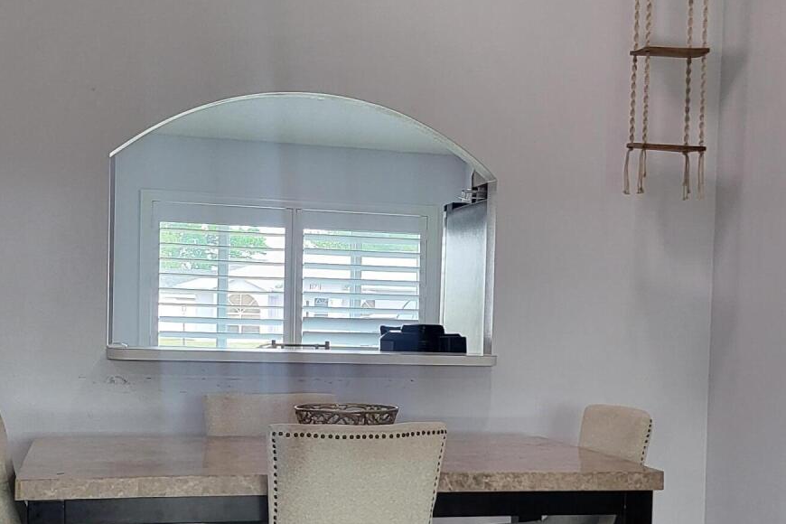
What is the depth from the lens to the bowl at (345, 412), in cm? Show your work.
Opposite edges: (294, 414), (397, 414)
Real span across the view ~ 31.7 cm
Span in pixels = 397 - 294 = 103 px
Focal length ~ 1250 px
Depth = focal length * real span / span in pixels = 1250 * 31.7 / 103 = 384.7 cm
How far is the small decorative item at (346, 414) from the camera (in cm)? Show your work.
Opposite edges: (294, 414), (397, 414)
Real span across the view ~ 31.7 cm
Span in pixels = 397 - 294 = 103 px
Depth = focal length * real span / span in pixels = 1250 * 31.7 / 103 = 384.7 cm
